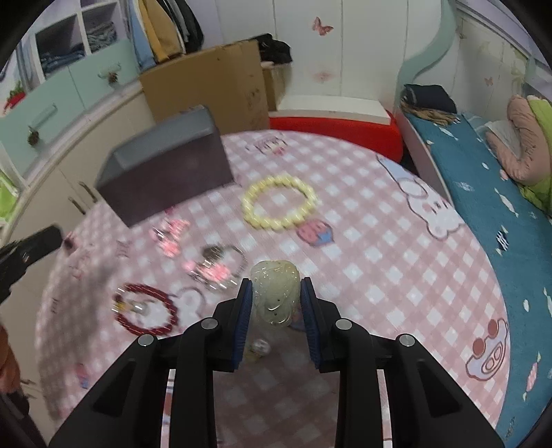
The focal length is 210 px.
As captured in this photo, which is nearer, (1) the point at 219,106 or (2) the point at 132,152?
(2) the point at 132,152

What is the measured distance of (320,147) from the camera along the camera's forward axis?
253 millimetres

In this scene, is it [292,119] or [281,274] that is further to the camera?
[292,119]

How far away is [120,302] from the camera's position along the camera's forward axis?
6.10 inches

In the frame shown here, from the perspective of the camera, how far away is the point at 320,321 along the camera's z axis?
0.083m

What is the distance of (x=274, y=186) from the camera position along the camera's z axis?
0.219 metres

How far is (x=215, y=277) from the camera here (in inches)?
6.32

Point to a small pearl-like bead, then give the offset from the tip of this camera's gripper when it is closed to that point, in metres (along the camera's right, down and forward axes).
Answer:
(260, 345), offset (-0.012, 0.041, 0.000)

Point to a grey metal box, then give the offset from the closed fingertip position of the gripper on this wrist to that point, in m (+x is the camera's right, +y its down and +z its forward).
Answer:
(161, 168), offset (-0.113, -0.097, 0.051)

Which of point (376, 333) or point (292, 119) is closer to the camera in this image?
point (376, 333)

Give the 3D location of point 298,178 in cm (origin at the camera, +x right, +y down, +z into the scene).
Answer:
(2.3, -5.6, 22.1)

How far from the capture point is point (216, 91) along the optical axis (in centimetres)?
64.4

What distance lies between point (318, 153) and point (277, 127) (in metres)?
0.996

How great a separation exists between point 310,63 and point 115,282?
4.796ft

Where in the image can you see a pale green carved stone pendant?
[275, 292]

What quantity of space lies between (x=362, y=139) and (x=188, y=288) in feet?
3.926

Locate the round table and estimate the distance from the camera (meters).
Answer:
(372, 248), 0.164 meters

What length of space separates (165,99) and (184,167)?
2.579ft

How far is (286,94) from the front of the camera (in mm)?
1244

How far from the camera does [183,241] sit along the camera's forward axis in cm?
18.9

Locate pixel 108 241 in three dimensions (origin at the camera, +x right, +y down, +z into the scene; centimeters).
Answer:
(-20.9, 1.3, 20.4)
